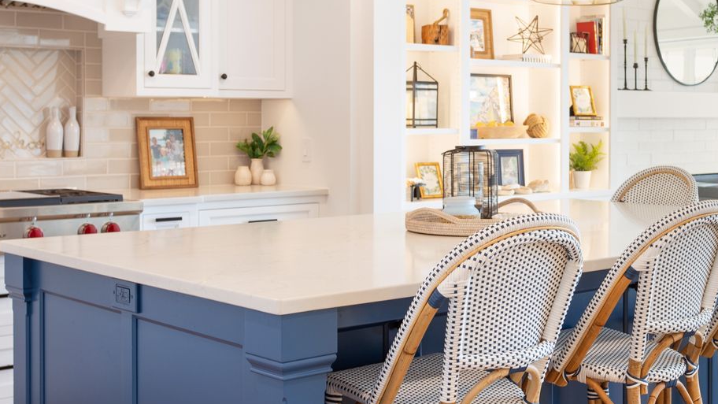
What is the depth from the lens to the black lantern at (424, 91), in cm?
578.5
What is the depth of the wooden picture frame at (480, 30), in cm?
610.9
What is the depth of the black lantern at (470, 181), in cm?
360.0
